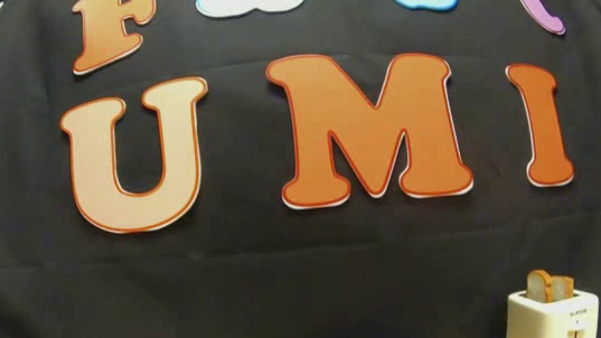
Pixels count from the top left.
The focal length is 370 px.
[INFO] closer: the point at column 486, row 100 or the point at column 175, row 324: the point at column 175, row 324
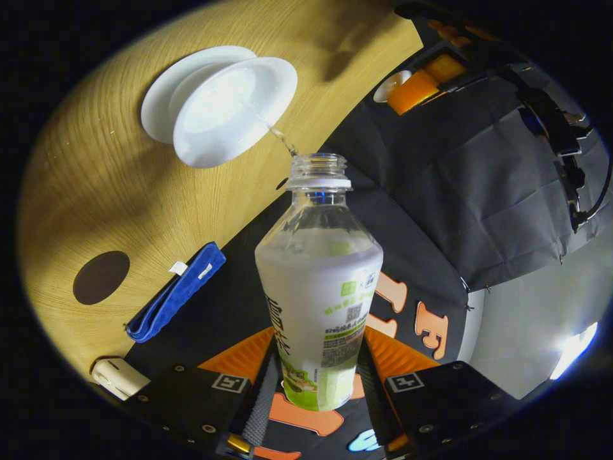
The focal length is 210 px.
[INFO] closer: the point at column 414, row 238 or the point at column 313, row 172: the point at column 313, row 172
